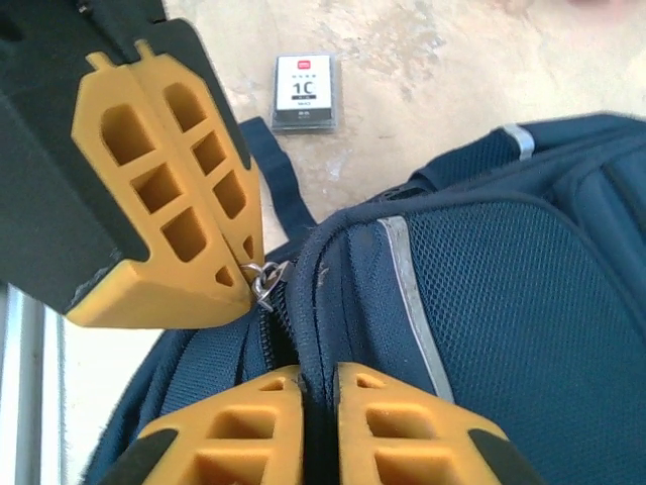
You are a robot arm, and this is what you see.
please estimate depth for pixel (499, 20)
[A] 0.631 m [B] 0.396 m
B
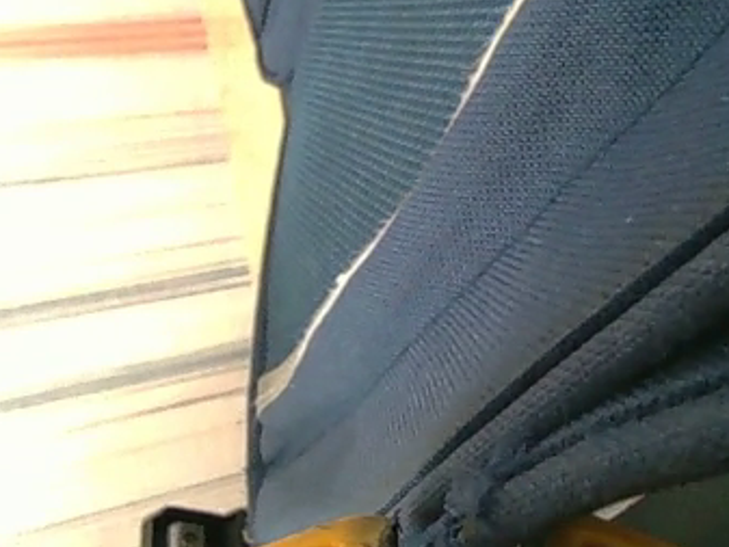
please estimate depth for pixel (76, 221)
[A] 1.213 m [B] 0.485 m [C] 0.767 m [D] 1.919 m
C
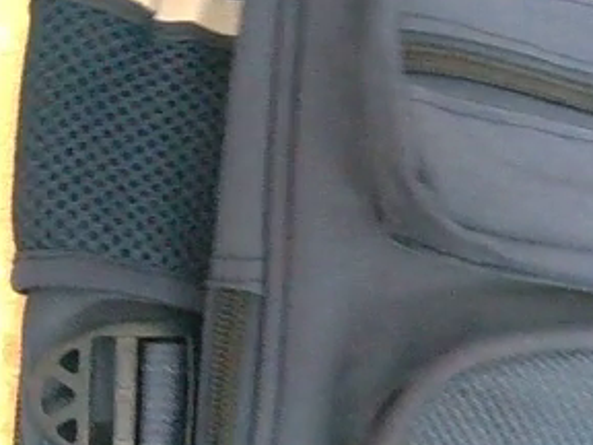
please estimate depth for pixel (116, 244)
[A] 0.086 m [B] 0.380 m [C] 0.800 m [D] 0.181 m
D
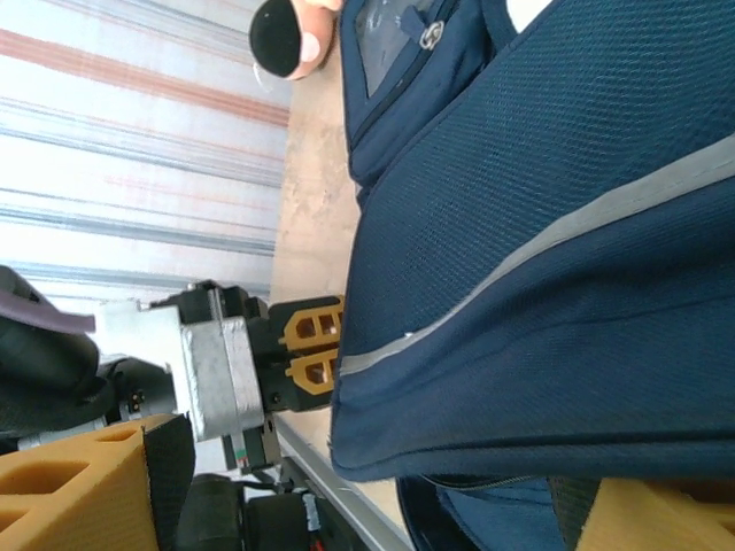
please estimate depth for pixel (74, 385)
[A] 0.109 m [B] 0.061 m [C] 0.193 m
C
